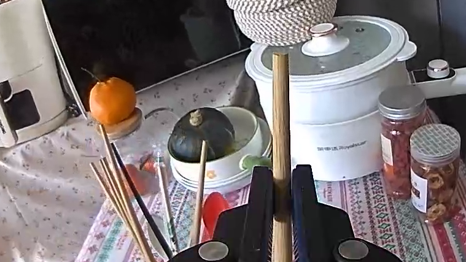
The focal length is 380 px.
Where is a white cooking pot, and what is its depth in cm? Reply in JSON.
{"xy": [351, 60], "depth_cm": 47.7}
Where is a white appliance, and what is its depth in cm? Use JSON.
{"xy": [3, 49], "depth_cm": 57.9}
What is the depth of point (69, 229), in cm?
71.5
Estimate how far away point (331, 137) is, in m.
0.479
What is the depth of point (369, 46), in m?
0.501
